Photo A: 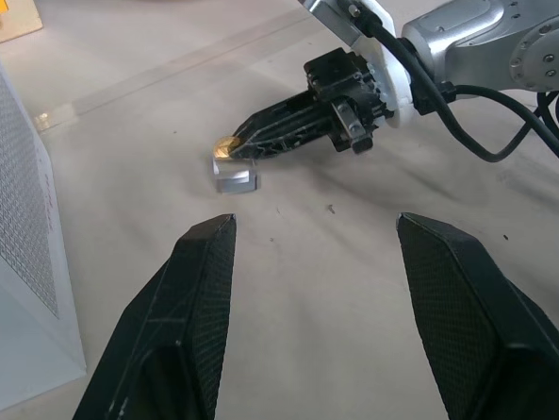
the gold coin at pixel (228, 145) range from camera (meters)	0.27
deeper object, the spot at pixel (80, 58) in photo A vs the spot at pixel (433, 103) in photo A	spot at pixel (80, 58) in photo A
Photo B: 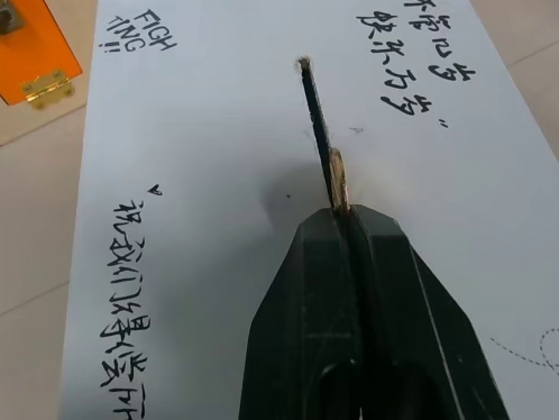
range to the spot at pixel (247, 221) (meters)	0.11
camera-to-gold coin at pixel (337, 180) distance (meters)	0.10
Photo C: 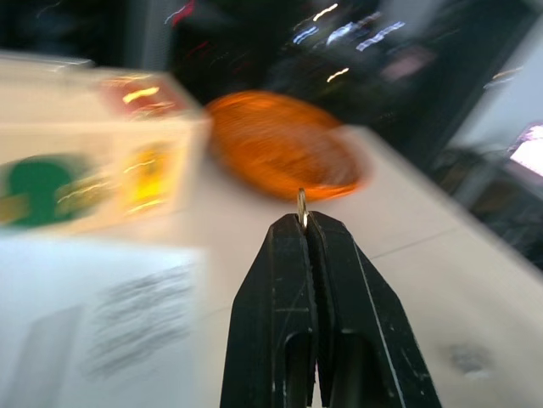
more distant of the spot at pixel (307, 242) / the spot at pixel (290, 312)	spot at pixel (307, 242)
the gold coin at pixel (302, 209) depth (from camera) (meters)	0.10
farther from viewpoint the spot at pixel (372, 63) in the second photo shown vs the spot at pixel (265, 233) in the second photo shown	spot at pixel (372, 63) in the second photo shown
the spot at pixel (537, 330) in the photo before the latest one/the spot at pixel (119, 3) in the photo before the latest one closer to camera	spot at pixel (537, 330) in the photo before the latest one
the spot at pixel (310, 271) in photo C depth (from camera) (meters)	0.07
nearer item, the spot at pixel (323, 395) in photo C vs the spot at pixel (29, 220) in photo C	spot at pixel (323, 395) in photo C
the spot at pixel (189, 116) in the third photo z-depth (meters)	0.37
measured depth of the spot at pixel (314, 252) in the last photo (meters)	0.08
